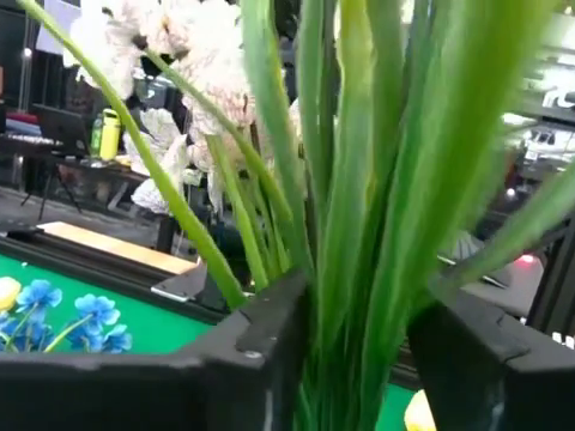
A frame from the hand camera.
The estimated depth of the spot at pixel (x=549, y=244) from the camera is 37.9 cm.
Of the spot at pixel (x=464, y=109) and the spot at pixel (x=327, y=289), the more distant from the viewpoint is the spot at pixel (x=327, y=289).
The spot at pixel (x=423, y=202) appears at a camera distance of 7.1 cm.
Of the spot at pixel (x=56, y=320) and the spot at pixel (x=488, y=410), the one sitting further away is the spot at pixel (x=56, y=320).
The spot at pixel (x=549, y=244) and the spot at pixel (x=497, y=119) are 39.9 cm apart.
